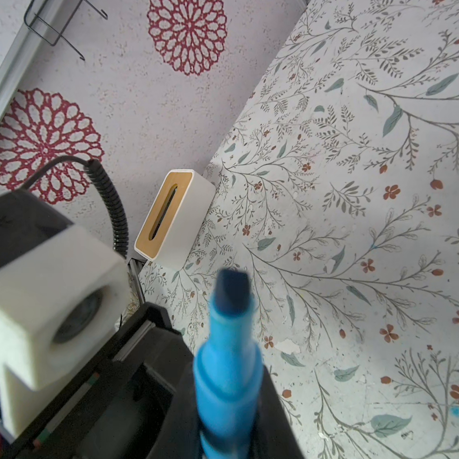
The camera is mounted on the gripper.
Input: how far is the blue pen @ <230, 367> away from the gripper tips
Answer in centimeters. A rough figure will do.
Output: 4 cm
